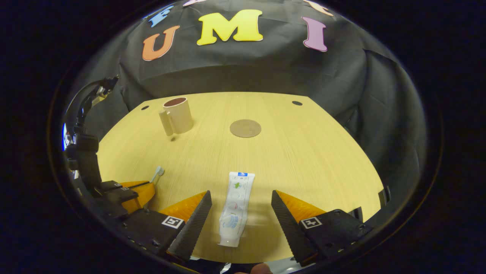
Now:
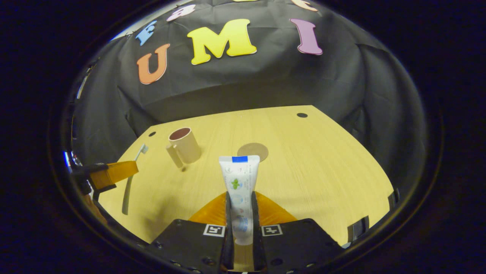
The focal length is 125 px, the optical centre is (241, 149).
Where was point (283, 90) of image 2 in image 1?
[282, 78]
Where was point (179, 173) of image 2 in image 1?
[168, 143]
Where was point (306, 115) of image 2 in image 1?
[301, 104]
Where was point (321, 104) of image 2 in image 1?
[317, 97]
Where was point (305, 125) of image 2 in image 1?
[299, 111]
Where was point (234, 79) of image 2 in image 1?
[236, 61]
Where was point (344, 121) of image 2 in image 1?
[337, 117]
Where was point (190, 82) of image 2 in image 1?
[192, 60]
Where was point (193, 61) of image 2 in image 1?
[199, 42]
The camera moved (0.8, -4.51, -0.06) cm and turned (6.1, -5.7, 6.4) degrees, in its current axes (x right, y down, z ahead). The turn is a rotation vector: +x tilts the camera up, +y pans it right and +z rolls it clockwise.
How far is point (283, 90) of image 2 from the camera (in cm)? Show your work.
Match in image 1: (282, 78)
Lens distortion: too large to triangulate
Depth by eye: about 58.4 cm
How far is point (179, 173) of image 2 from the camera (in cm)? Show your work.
Match in image 1: (168, 143)
Lens distortion: too large to triangulate
Depth by eye: about 33.2 cm
